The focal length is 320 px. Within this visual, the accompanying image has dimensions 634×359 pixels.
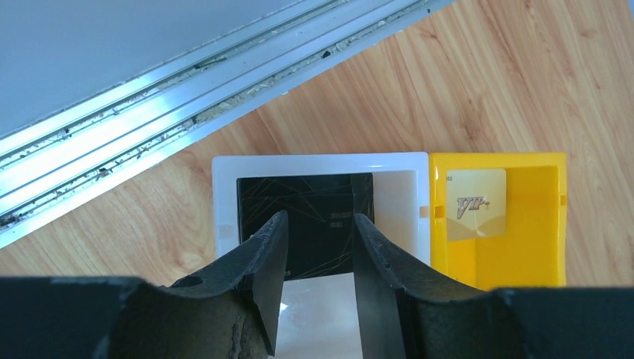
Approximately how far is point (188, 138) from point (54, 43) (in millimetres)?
120

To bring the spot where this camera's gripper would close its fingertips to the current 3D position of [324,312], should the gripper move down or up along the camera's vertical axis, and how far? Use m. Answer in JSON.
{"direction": "down", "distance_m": 0.083}

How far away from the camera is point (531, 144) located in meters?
0.326

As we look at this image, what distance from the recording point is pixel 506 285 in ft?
0.886

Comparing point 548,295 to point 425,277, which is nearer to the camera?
point 548,295

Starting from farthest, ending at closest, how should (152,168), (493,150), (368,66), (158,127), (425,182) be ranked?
1. (493,150)
2. (368,66)
3. (158,127)
4. (152,168)
5. (425,182)

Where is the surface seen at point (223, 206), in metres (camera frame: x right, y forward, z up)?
(-0.046, 0.150, -0.011)

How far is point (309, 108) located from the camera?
0.806 feet

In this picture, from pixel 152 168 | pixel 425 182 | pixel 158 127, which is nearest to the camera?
pixel 425 182

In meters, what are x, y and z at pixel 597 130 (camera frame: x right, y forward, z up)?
(0.310, 0.360, 0.059)

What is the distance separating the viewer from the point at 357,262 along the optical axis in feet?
0.418

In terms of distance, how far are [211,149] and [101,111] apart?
0.093 m

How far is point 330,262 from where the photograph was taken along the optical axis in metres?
0.212

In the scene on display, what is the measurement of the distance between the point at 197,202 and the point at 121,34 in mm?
144

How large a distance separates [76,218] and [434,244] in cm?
21.9

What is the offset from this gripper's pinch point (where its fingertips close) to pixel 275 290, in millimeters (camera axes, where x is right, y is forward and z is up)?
(-15, -40, -19)

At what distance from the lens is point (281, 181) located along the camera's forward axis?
0.661ft

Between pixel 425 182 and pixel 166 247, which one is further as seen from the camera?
pixel 166 247

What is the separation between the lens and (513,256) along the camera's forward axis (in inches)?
10.36

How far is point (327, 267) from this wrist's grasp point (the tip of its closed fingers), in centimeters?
7.3

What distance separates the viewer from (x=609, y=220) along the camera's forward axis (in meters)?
0.371

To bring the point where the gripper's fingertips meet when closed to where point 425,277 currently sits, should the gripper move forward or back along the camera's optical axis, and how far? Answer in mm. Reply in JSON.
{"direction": "back", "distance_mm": 70}

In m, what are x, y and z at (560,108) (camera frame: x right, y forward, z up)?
(0.252, 0.339, 0.078)

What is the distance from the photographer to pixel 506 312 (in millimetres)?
34

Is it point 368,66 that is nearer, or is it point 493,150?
point 368,66

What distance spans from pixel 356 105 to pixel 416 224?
0.114 m

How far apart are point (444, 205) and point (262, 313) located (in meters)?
0.141
